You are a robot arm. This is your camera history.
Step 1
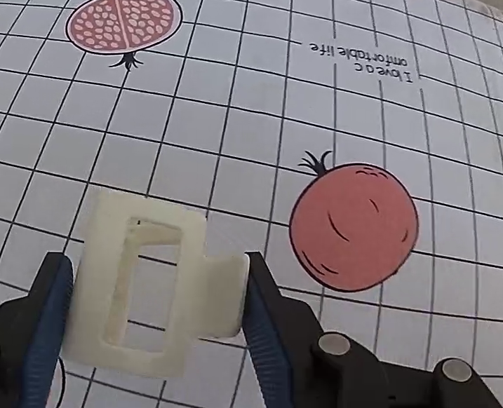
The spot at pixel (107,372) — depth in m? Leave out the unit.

0.16

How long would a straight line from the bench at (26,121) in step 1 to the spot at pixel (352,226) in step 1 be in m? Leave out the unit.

0.18

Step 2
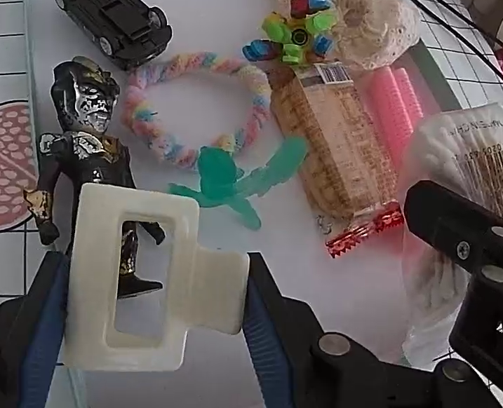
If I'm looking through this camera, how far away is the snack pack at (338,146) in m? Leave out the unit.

0.20

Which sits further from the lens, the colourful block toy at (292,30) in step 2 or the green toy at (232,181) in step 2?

colourful block toy

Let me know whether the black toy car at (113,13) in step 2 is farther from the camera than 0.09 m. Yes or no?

yes

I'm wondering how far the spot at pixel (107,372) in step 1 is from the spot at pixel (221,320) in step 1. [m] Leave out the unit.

0.08

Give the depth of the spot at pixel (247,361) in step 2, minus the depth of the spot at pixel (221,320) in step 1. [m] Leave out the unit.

0.07

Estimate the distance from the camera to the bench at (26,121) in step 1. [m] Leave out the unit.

0.20

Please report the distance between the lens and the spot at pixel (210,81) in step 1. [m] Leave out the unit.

0.23

